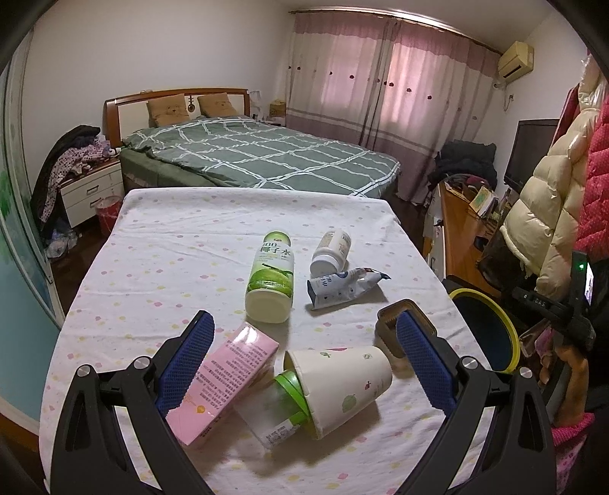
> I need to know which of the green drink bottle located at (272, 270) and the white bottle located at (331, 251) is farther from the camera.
the white bottle
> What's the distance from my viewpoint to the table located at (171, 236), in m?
0.357m
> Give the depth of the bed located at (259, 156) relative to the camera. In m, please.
1.418m
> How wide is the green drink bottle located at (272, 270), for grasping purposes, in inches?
1.9in
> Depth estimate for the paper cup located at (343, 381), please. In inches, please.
6.7in
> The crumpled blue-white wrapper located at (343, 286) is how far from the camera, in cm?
30.3cm
